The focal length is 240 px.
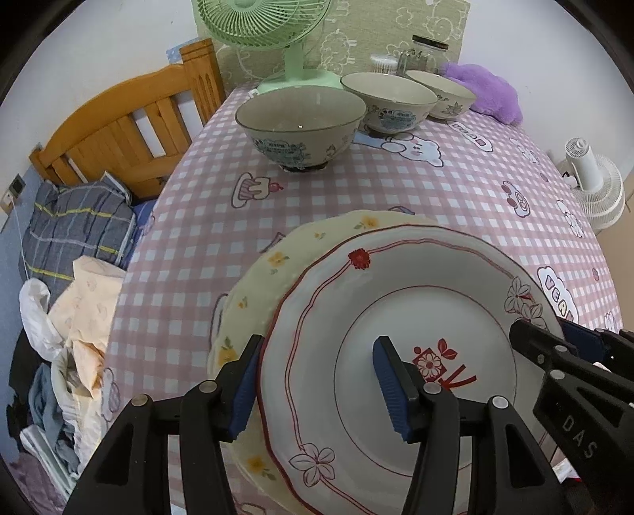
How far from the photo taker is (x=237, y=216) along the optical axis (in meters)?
0.217

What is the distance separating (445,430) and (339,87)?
49.2 centimetres

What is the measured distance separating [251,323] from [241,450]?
7.2cm

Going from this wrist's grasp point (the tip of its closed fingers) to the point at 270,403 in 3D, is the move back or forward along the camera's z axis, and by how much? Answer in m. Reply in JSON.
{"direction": "back", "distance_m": 0.041}

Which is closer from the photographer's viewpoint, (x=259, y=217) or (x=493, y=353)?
(x=493, y=353)

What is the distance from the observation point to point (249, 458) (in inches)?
3.78

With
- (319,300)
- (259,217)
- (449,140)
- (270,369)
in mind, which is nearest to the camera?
(270,369)

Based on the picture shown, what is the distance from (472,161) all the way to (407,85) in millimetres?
143

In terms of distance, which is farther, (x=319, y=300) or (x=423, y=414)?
(x=319, y=300)

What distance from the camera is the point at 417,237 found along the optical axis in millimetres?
135

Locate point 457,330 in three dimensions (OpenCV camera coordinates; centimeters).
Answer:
(8.3, 3.2, 12.8)

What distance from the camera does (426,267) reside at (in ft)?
0.449

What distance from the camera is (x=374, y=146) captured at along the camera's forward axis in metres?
0.267

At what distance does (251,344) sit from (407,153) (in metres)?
0.282

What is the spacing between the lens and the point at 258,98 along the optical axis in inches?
8.15

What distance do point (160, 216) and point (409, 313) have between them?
0.849 ft

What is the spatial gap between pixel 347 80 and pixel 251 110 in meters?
0.143

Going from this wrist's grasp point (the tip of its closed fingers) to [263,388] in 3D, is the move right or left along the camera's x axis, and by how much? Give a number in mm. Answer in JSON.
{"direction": "left", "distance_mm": 23}

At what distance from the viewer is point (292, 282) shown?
0.140m

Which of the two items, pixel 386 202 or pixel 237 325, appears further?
pixel 386 202

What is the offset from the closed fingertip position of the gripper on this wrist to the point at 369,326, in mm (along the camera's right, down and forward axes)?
(28, -8, 0)

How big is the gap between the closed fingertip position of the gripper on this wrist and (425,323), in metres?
0.063

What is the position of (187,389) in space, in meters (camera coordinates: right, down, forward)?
(-0.098, 0.083, 0.147)

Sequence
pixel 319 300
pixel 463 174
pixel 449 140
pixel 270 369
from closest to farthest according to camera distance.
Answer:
pixel 270 369 < pixel 319 300 < pixel 463 174 < pixel 449 140

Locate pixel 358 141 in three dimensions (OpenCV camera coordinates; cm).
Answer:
(4.9, -17.1, 27.2)

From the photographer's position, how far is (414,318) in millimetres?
132

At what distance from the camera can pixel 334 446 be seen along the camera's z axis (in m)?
0.090
